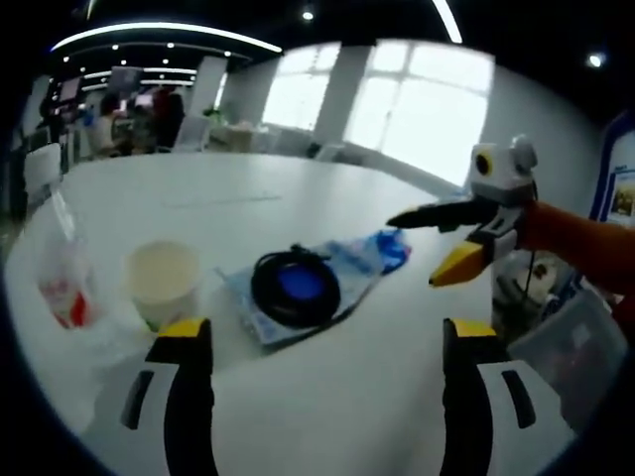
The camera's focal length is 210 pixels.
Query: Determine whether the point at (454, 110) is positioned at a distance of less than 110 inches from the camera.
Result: Yes
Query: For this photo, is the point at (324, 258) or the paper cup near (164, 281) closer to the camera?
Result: The paper cup near (164, 281)
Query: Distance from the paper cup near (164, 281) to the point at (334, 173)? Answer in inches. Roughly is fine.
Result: About 43 inches
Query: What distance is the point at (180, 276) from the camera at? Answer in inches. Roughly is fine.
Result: About 5 inches
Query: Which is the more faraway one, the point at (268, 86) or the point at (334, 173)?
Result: The point at (268, 86)
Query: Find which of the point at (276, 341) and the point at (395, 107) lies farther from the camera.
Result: The point at (395, 107)
